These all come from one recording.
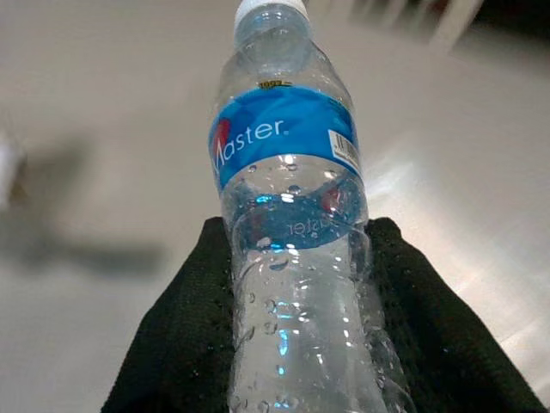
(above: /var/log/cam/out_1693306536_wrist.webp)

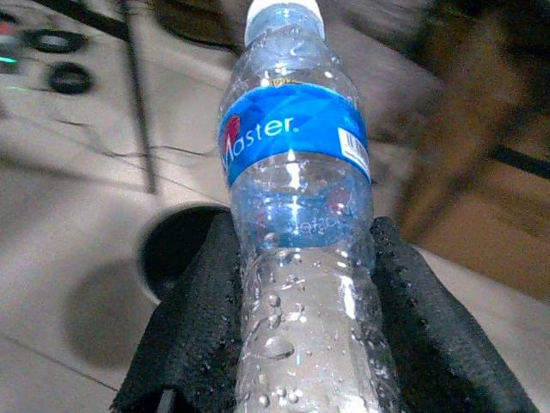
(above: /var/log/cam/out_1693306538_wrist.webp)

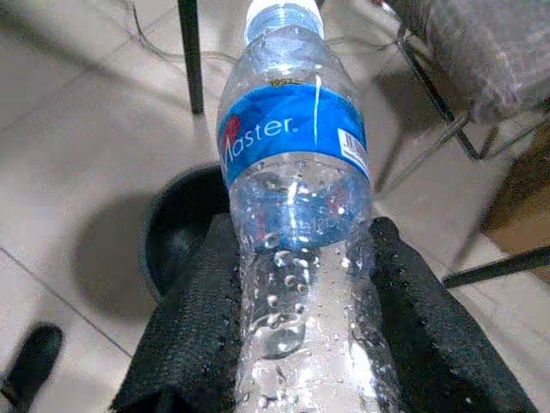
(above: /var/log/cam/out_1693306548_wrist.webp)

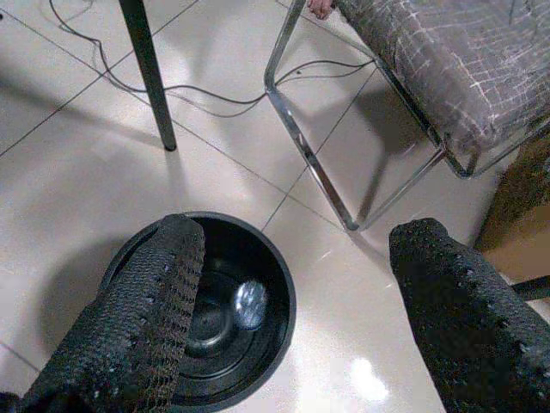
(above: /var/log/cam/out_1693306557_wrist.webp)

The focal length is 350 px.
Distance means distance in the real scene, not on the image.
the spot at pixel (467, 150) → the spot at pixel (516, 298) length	40.5 cm
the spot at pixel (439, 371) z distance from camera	7.6 cm
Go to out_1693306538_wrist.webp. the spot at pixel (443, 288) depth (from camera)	6.9 cm
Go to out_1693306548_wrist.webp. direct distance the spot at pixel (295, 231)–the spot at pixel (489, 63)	46.3 cm
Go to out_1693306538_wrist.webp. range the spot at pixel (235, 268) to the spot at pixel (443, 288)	4.2 cm
